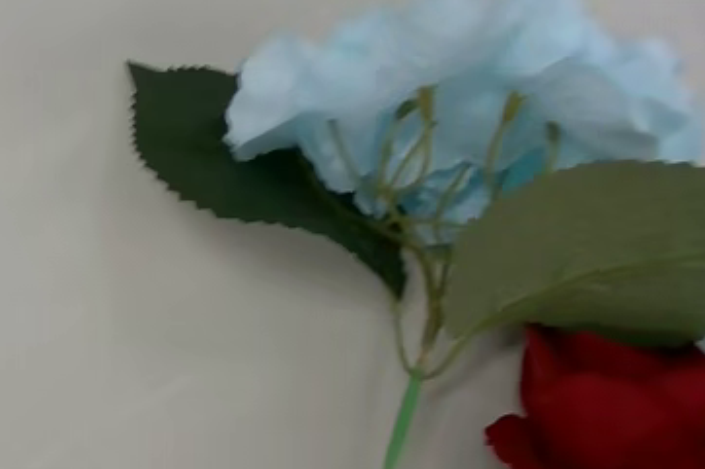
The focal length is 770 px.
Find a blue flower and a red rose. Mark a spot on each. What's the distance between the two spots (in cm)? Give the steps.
Blue flower: at (349, 100), depth: about 20.8 cm
Red rose: at (596, 432), depth: about 22.8 cm
Offset in the image plane: about 12.0 cm
Depth offset = 22.8 - 20.8 = 2.0 cm
Straight-line distance = sqrt(offset in the image plane^2 + depth offset^2) = sqrt(12.0^2 + 2.0^2) = 12.2 cm
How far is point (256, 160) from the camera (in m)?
0.242
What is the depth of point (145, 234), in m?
0.257
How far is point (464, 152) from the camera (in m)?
0.224
